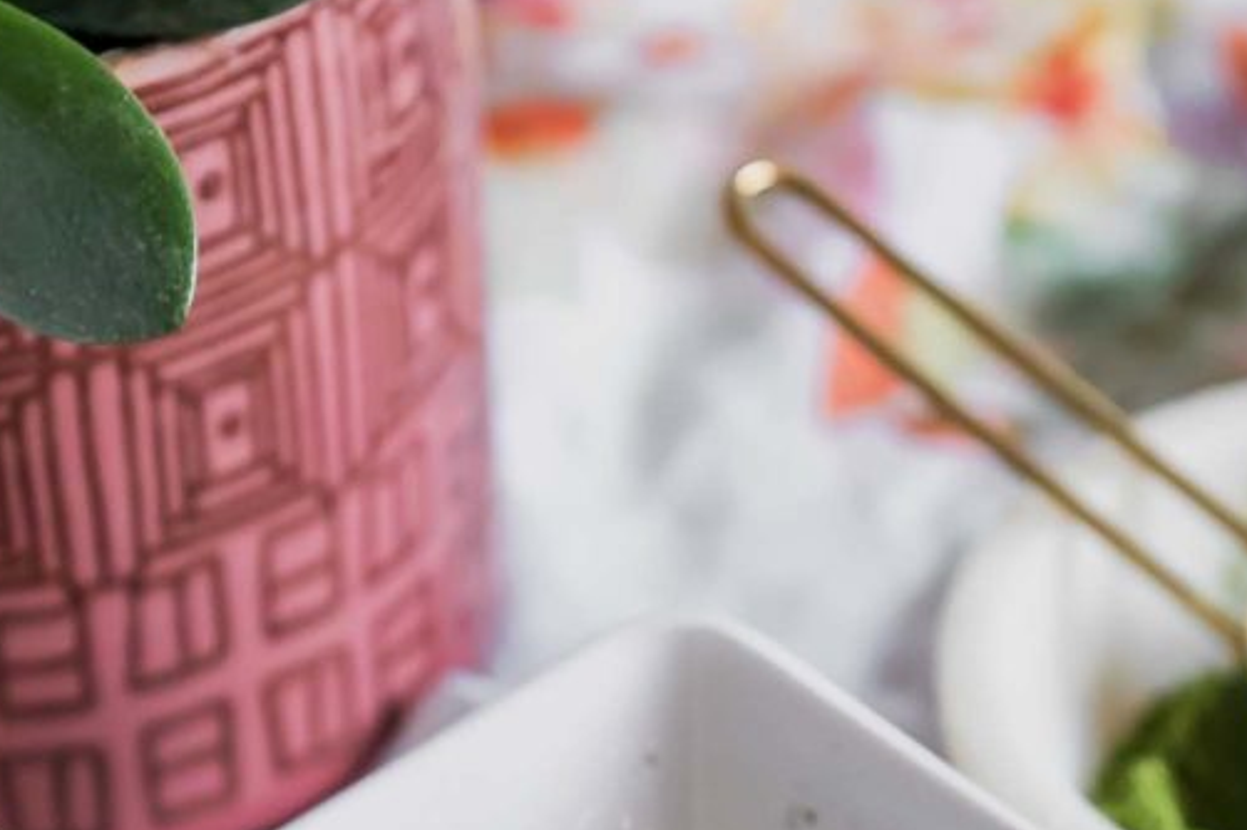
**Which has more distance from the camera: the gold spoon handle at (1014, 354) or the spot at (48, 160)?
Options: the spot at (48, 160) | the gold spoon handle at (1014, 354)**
the gold spoon handle at (1014, 354)

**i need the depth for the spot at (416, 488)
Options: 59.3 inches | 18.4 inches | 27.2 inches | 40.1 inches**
18.4 inches

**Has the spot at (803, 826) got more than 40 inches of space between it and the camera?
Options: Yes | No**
No

